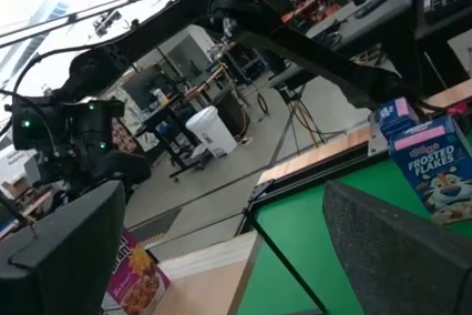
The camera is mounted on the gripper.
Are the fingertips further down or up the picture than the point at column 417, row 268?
up

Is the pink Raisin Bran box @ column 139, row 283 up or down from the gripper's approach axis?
down

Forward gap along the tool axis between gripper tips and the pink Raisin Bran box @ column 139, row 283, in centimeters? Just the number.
25.5

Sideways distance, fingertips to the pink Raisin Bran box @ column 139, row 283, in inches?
left: 3.0

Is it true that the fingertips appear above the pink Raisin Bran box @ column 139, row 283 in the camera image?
yes

